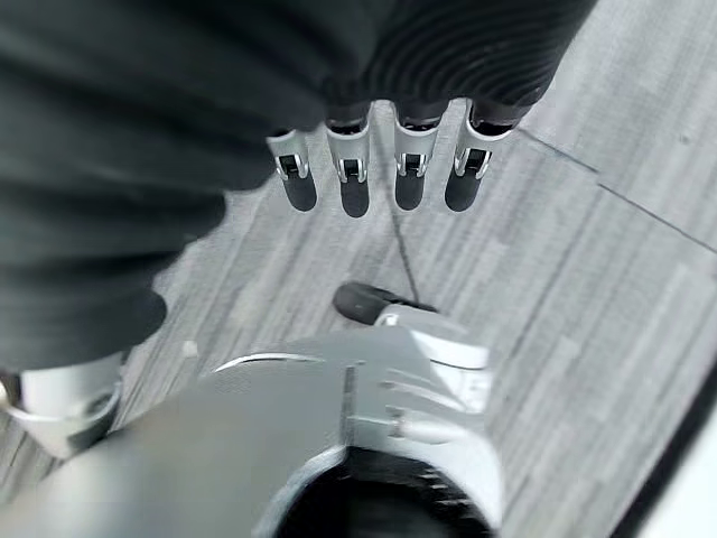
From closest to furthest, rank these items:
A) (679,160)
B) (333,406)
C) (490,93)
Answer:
1. (490,93)
2. (333,406)
3. (679,160)

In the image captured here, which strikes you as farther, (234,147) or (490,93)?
(490,93)

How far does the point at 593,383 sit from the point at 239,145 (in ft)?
2.181

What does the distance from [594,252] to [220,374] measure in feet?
1.967

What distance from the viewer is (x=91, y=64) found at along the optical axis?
4.1 cm

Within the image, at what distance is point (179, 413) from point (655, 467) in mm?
756

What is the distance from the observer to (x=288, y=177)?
0.183 m

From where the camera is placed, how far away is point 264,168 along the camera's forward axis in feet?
0.254

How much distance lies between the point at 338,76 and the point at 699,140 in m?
0.734

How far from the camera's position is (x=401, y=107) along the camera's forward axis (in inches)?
4.97

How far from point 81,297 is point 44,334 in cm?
1.1

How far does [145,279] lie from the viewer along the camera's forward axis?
0.223 ft

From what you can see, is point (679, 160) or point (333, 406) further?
point (679, 160)

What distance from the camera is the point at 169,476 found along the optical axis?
0.291ft

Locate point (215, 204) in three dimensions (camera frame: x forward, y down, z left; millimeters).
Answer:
(70, -16, 25)

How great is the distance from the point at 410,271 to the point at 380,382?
0.426 meters

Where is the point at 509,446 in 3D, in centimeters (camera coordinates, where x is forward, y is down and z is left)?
(56.0, 25.4, -26.5)

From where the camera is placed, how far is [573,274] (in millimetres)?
541

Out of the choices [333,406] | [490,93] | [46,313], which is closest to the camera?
[46,313]

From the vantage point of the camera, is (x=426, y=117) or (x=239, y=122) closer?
(x=239, y=122)

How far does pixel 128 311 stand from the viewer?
6.9cm

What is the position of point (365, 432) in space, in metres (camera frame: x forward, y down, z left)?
(0.109, 0.045, -0.007)

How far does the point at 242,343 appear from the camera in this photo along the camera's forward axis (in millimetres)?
550
